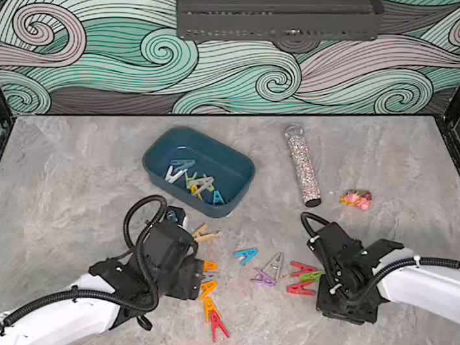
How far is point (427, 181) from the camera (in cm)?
110.9
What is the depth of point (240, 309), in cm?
90.4
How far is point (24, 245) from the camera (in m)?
0.996
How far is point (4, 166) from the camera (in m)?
1.136
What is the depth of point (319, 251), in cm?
76.0
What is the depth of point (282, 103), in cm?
124.0
